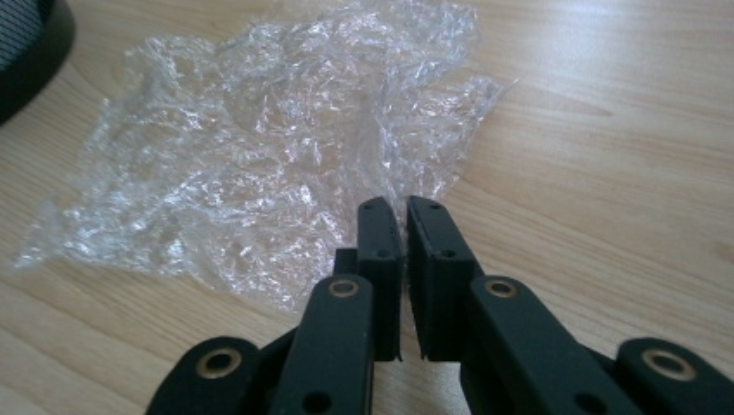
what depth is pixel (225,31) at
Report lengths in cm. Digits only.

19.7

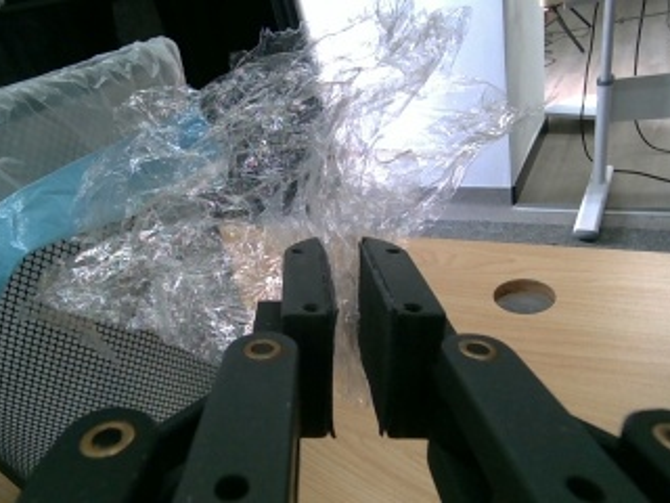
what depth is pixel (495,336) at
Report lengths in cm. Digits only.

37.4

